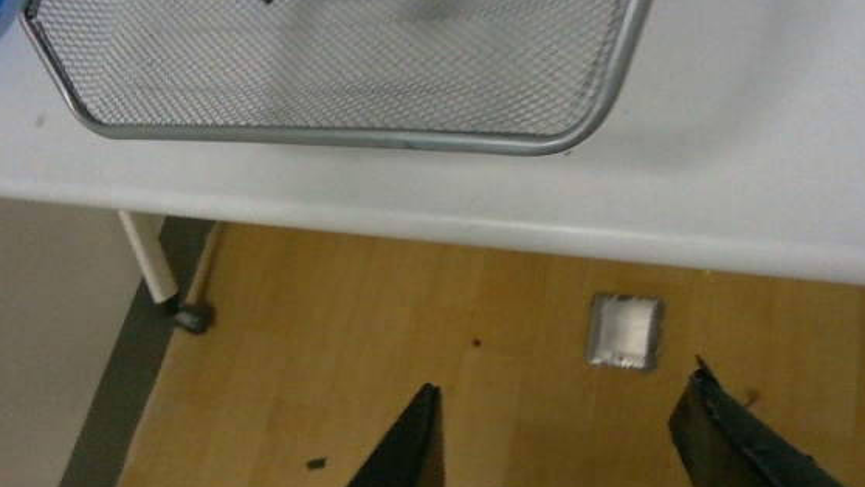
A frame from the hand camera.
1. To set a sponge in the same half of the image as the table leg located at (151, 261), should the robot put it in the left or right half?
left
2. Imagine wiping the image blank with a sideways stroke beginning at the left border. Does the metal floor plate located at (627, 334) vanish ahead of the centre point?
no
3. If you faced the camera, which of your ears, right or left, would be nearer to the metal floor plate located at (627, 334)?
left
